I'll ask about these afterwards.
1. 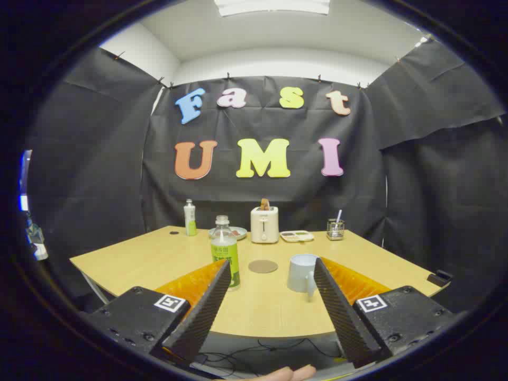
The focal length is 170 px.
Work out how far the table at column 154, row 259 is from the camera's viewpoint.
roughly 0.488 m
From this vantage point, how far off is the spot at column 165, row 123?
roughly 1.150 m
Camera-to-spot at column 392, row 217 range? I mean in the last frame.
roughly 0.850 m
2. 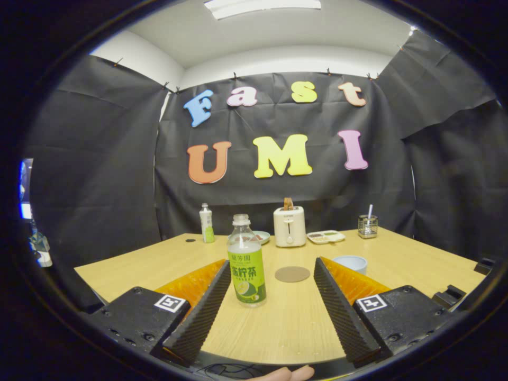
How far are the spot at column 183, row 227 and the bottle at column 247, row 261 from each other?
roughly 0.972 m
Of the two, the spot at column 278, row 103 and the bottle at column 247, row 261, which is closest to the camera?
the bottle at column 247, row 261
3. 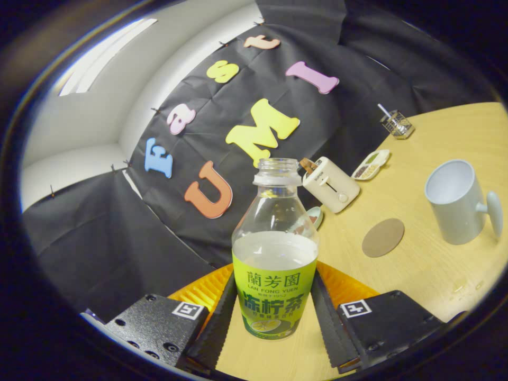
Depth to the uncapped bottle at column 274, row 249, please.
roughly 0.097 m
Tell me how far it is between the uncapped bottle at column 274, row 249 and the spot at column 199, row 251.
roughly 1.144 m
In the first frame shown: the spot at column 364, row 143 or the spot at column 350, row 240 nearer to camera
the spot at column 350, row 240
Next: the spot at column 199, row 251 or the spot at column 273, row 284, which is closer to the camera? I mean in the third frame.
the spot at column 273, row 284
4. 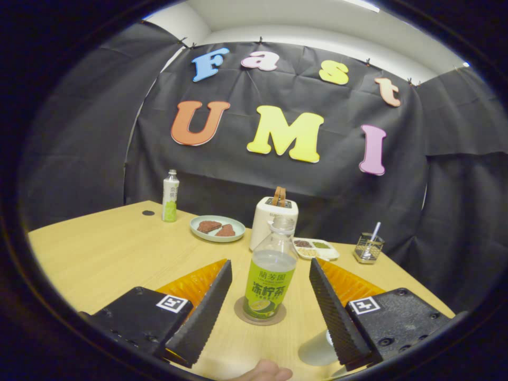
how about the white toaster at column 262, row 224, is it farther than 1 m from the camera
no
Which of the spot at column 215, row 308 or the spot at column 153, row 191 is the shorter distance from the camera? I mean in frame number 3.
the spot at column 215, row 308
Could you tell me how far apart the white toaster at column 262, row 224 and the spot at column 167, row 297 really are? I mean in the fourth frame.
roughly 0.409 m
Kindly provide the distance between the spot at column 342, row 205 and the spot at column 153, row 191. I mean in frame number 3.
roughly 1.229 m
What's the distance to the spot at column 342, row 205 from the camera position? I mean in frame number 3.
roughly 0.501 m
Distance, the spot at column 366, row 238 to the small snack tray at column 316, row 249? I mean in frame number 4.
roughly 0.185 m
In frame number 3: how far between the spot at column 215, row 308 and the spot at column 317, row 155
roughly 0.811 m
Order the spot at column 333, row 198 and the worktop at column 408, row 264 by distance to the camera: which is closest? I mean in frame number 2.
the worktop at column 408, row 264
